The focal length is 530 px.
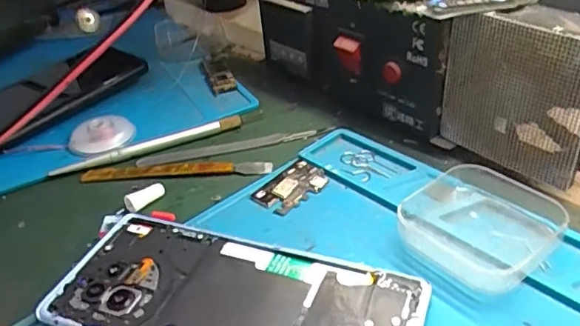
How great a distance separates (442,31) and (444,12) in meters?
0.017

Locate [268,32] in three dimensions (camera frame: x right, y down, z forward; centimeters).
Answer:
(-1.6, -9.7, 39.2)

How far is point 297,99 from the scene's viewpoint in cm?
38.2

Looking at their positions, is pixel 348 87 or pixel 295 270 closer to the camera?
pixel 295 270

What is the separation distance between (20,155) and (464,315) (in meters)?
0.303

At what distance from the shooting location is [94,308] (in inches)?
9.23

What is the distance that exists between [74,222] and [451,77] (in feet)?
0.763

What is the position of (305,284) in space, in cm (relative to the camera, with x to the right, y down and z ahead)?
(0.7, 5.4, 23.4)

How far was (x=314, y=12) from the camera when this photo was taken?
33.6 centimetres

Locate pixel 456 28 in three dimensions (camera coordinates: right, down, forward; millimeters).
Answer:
(88, -71, 276)

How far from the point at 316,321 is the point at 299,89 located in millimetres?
201

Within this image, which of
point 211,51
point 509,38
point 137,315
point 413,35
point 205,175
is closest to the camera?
point 137,315

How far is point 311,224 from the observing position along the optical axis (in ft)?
0.914

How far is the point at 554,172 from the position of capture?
27.1 centimetres

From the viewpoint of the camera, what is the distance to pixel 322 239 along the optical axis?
0.880 ft

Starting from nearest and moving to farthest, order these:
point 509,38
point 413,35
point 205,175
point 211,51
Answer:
point 509,38 < point 413,35 < point 205,175 < point 211,51

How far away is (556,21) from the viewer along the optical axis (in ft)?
0.810

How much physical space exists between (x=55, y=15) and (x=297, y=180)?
390mm

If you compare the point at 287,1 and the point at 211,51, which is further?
the point at 211,51

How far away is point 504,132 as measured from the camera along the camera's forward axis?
0.287 metres

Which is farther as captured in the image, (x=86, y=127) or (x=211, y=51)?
(x=211, y=51)

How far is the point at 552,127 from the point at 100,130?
0.910 ft

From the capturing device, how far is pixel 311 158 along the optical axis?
12.70 inches
